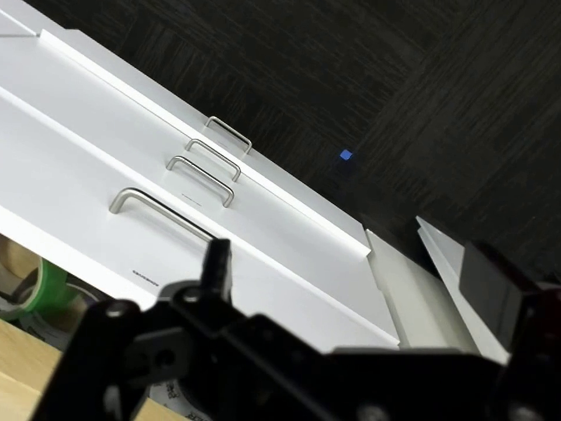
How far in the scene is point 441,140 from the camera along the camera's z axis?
1.094 m

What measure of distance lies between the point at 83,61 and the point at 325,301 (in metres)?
0.618

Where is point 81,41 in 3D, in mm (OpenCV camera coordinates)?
(-402, -342, 854)

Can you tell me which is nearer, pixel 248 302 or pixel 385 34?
pixel 248 302

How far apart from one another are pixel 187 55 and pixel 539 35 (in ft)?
2.665

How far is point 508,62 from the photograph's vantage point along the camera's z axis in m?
1.022

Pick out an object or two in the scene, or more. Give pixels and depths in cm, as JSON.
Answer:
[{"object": "top drawer", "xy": [37, 176], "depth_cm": 32.4}]

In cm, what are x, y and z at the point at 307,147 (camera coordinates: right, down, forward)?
(6.9, -16.2, 110.5)

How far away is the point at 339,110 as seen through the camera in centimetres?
106.9

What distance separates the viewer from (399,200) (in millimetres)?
1155

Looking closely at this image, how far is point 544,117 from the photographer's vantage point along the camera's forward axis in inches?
42.05

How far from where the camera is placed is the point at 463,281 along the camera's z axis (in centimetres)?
16.2

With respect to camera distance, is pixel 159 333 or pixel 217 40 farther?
pixel 217 40

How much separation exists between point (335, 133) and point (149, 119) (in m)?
0.490

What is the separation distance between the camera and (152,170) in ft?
1.972

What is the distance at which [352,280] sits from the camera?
2.445ft

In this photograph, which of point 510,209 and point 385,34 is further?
point 510,209

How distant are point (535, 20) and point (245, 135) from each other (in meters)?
0.713
